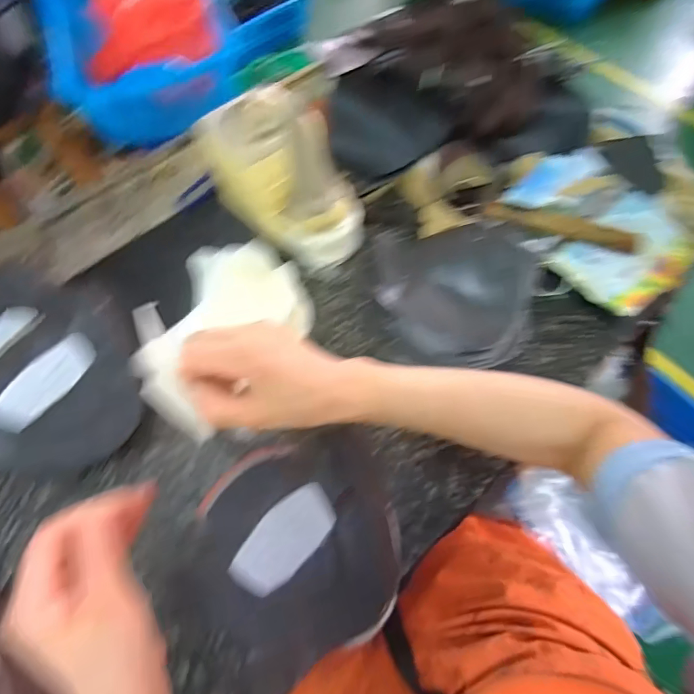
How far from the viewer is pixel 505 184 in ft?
1.885

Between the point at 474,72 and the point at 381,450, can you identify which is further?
the point at 474,72

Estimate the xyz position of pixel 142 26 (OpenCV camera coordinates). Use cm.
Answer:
(-48.3, -75.6, 101.2)

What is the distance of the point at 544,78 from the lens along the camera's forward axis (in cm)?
52.0

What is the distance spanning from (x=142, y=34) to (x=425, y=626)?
131.1 cm

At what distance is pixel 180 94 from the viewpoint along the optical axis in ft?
3.180

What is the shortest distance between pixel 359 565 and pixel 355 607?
1.29 inches

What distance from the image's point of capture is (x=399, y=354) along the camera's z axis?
0.485m

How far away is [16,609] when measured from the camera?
9.10 inches

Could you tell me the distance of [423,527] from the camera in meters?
0.414

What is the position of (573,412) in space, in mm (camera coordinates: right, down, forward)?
(165, 48, 312)

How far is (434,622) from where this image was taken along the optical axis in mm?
453

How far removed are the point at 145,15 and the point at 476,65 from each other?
0.893 meters

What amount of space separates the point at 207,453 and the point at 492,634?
1.098 feet

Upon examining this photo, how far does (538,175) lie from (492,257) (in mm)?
139

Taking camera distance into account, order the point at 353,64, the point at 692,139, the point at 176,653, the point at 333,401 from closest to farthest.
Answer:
the point at 333,401 → the point at 176,653 → the point at 353,64 → the point at 692,139

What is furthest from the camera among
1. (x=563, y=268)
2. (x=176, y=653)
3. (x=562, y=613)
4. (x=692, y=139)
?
(x=692, y=139)

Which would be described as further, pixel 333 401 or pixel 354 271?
pixel 354 271

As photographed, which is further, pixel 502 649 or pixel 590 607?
pixel 590 607

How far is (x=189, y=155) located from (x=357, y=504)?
1.508ft

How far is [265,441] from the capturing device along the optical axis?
443 millimetres

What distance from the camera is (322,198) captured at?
486 mm

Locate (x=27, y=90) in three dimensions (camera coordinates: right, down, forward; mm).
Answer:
(-786, -630, 1055)
